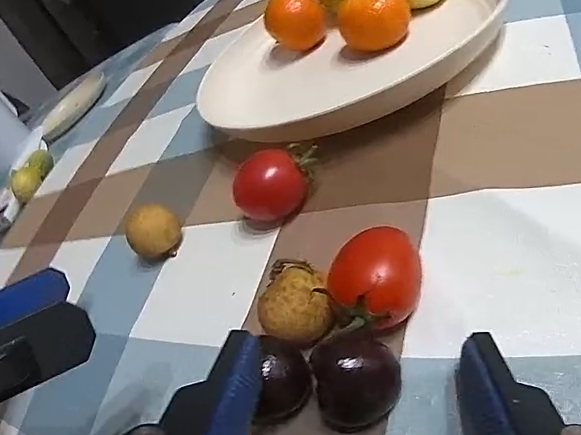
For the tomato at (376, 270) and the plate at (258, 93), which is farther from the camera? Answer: The plate
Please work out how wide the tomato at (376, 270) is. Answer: 2.8 cm
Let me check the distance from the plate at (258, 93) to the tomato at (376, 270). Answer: 19.8 cm
